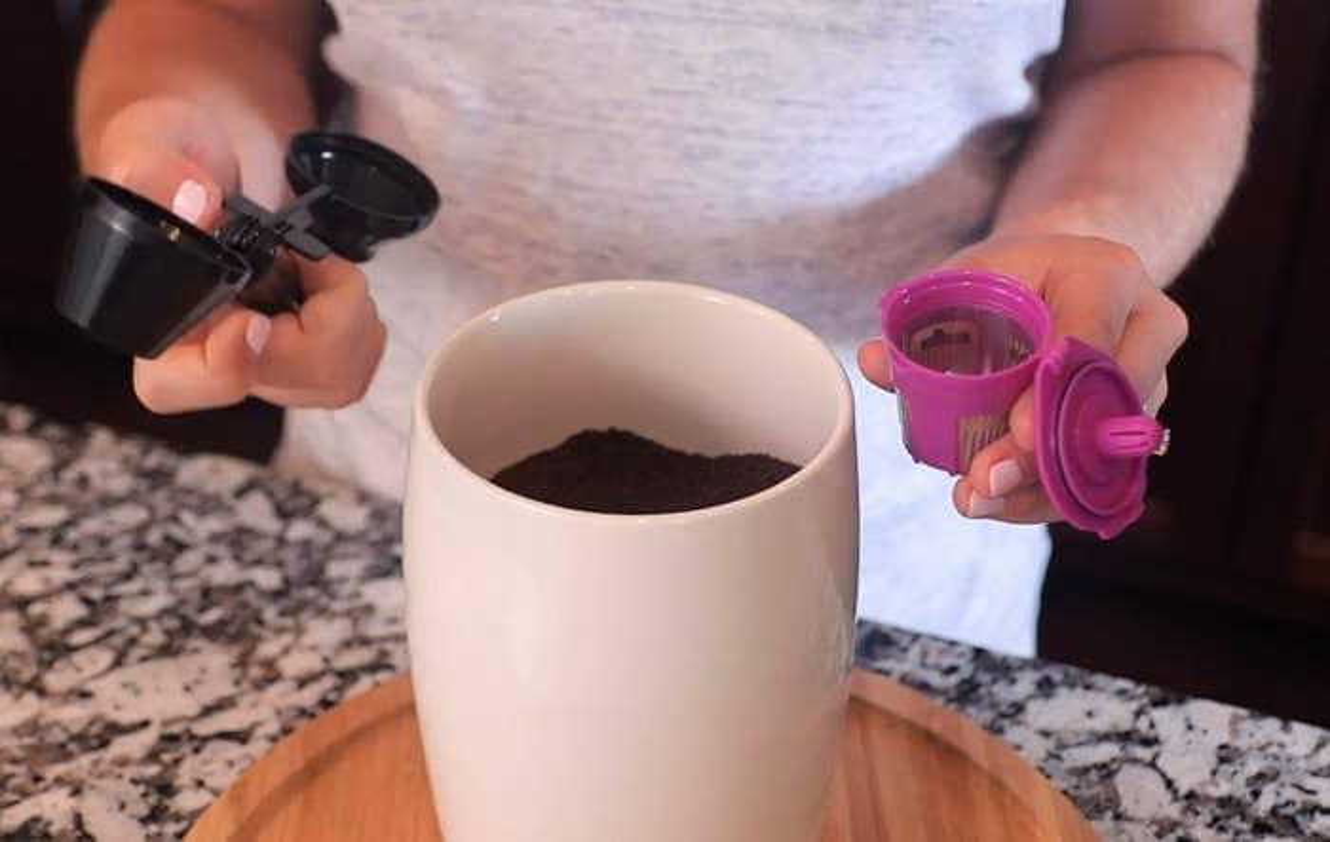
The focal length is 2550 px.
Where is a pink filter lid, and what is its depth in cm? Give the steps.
Pixel: (1091, 438)
Endpoints: (1068, 337), (1112, 536)
Apparent size = sqrt((1112 - 1068)**2 + (536 - 337)**2) = 204 px
Real size ~ 5.0 cm
Distance = focal length * real size / apparent size = 2550 * 5.0 / 204 = 62.5 cm
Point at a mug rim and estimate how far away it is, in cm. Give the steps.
Pixel: (622, 287)
Endpoints: (417, 394), (854, 405)
Apparent size = sqrt((854 - 417)**2 + (405 - 394)**2) = 437 px
Real size ~ 10.4 cm
Distance = focal length * real size / apparent size = 2550 * 10.4 / 437 = 60.7 cm
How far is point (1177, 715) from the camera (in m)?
0.755
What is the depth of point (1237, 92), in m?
0.898
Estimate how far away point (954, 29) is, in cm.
85.9
